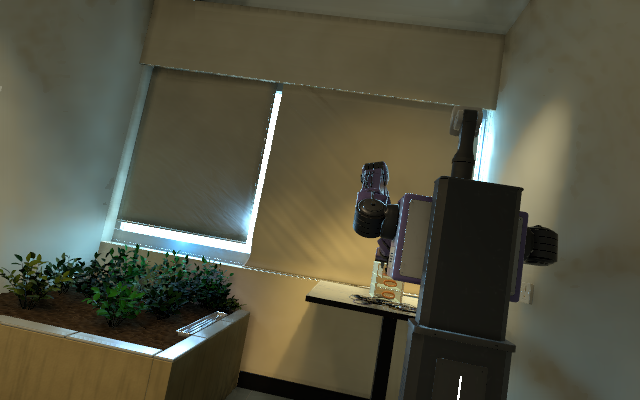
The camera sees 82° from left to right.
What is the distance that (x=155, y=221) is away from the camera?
8.536 feet

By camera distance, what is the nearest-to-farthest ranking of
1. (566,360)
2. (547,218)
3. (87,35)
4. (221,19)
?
(566,360) < (547,218) < (87,35) < (221,19)

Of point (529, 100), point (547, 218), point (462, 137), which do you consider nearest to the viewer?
point (462, 137)

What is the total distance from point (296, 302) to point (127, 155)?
162.3cm

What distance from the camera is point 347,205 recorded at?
244.4 centimetres

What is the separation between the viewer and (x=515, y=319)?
1.644 m

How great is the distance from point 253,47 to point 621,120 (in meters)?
2.165

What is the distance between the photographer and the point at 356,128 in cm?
250.9

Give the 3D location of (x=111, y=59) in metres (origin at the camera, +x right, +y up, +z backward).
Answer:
(-1.341, 0.904, -2.360)

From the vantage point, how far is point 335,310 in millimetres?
2345

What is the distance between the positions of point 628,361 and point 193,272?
7.178 ft

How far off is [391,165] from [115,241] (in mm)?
2031

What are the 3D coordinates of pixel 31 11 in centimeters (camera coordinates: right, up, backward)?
(-140.2, 91.6, -178.2)

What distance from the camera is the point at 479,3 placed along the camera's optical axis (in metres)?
2.192

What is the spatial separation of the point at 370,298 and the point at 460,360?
0.978m

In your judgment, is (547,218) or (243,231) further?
(243,231)

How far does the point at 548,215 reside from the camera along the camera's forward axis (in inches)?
59.40

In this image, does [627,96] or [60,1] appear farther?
[60,1]

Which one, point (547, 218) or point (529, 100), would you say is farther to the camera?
point (529, 100)

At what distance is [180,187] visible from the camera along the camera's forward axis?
261.9 cm

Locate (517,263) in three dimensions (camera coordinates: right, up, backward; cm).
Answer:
(52.1, -16.8, -96.9)

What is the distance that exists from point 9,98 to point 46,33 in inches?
15.80

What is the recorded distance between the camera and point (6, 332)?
141.6 centimetres
